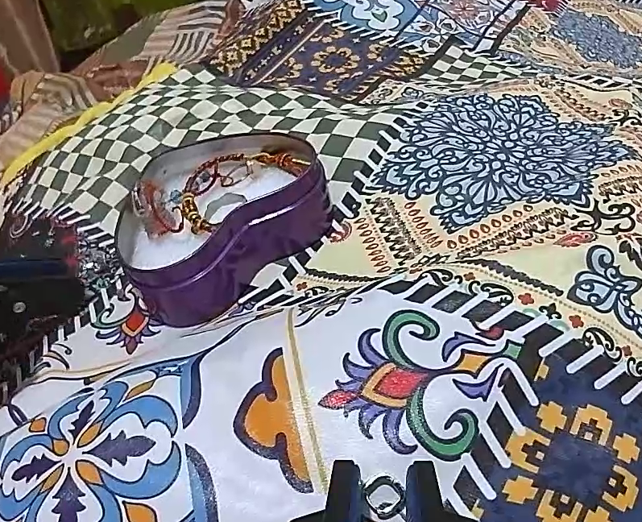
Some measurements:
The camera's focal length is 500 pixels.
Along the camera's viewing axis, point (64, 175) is 32.1 centimeters out.
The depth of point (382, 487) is 11.4 centimeters.
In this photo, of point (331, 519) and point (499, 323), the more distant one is point (499, 323).
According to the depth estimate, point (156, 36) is 97.0 centimeters from the camera.
